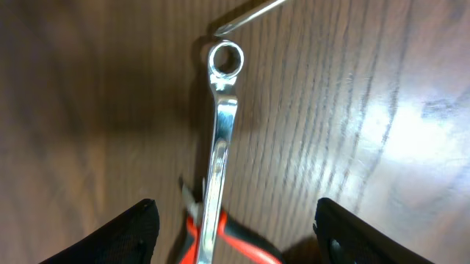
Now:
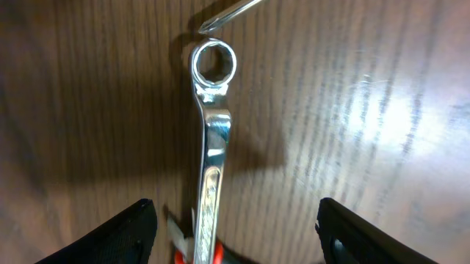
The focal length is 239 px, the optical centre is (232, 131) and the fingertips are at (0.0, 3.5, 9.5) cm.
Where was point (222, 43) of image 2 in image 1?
[233, 44]
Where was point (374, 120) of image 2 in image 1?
[357, 112]
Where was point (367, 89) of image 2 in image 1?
[351, 85]
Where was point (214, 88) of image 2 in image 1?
[225, 79]
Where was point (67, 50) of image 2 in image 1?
[112, 47]
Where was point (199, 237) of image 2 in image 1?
[206, 209]
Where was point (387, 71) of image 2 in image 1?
[367, 71]
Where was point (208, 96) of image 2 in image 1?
[220, 85]
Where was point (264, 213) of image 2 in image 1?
[262, 186]
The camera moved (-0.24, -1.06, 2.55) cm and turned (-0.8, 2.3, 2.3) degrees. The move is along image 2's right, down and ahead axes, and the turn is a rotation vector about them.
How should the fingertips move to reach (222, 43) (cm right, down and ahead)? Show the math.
In image 1: (233, 44)
Lens distortion: small
Without the rotation = (233, 44) rotated by (0.8, -2.3, -2.3) degrees = (220, 40)
Parallax in y = 40 - 43 = -3 px, too small to triangulate
Depth by eye ≈ 9.4 cm
Right of the camera = (x - centre x) · depth / focal length = (222 - 232) · 9.4 / 239 = -0.4 cm
Down from the camera = (y - centre y) · depth / focal length = (43 - 131) · 9.4 / 239 = -3.5 cm
Offset = (right, down, depth) - fingertips = (-0.4, -3.5, 9.4) - (0.0, 3.5, 9.5) = (-0.4, -7.0, -0.1) cm
Would the fingertips close on that exact spot? no
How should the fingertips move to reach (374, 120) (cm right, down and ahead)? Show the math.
In image 1: (357, 112)
Lens distortion: small
Without the rotation = (357, 112) rotated by (0.8, -2.3, -2.3) degrees = (344, 104)
Parallax in x = 344 - 374 = -30 px
Pixels from centre = 344 - 232 = 112 px
Depth = (focal length · move right - pixels from centre · move ahead) / parallax = (239 · (-0.24) - 112 · 2.55) / (-30) = (-57.36 - 285.6) / (-30) = -342.96 / (-30) = 11.4 cm
Right of the camera = (x - centre x) · depth / focal length = (374 - 232) · 11.4 / 239 = 6.8 cm
Down from the camera = (y - centre y) · depth / focal length = (120 - 131) · 11.4 / 239 = -0.5 cm
Offset = (right, down, depth) - fingertips = (6.8, -0.5, 11.4) - (0.0, 3.5, 9.5) = (6.8, -4.0, 1.9) cm
Would the fingertips close on that exact spot? no
